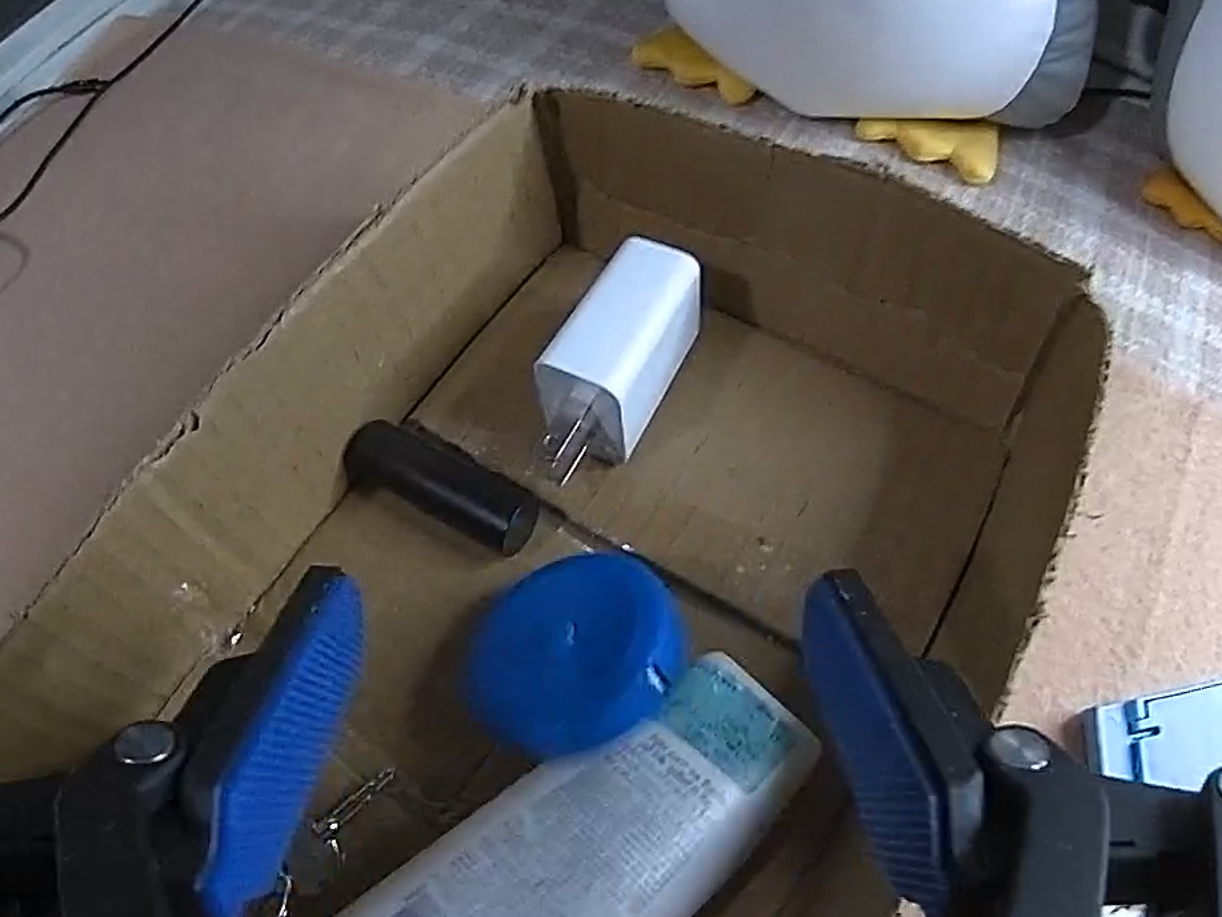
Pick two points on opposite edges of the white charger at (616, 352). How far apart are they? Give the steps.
True size ~ 6.3 cm
Edge pixels: (552, 460), (679, 248)
Size in the image = sqrt((679 - 552)**2 + (460 - 248)**2) = 247 px
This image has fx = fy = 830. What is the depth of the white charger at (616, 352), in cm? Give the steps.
Depth = focal length * true size / size in the image = 830 * 6.3 / 247 = 21.2 cm
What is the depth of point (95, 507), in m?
0.23
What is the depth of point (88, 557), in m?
0.15
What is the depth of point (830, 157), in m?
0.19
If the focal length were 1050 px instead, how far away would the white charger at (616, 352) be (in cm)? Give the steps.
Depth = focal length * true size / size in the image = 1050 * 6.3 / 247 = 26.8 cm
